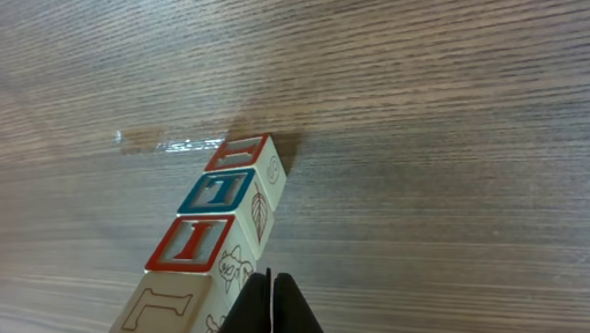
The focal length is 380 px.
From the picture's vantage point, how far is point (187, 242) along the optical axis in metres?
0.145

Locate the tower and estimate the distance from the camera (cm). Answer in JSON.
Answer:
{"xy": [208, 234], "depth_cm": 14.6}

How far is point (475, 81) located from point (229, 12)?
0.110m

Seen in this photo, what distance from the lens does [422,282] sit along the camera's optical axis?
24.1 centimetres

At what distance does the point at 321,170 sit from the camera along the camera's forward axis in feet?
0.675

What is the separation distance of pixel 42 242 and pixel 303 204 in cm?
25.4

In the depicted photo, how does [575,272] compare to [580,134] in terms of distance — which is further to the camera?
[575,272]

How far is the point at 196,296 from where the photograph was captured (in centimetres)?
12.3

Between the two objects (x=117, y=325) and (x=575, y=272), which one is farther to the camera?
(x=575, y=272)

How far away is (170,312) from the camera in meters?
0.119

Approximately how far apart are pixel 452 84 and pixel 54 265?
0.365 m

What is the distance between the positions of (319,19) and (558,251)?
172mm

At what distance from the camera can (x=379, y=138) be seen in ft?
0.610

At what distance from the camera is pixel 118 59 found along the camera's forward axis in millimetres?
190

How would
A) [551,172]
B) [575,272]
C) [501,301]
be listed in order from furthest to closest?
[501,301], [575,272], [551,172]

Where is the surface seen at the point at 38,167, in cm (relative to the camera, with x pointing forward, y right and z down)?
(25.8, -18.6, 0.1)

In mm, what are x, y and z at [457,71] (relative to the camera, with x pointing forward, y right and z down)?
(159, 68, -40)

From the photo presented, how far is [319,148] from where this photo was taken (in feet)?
0.646
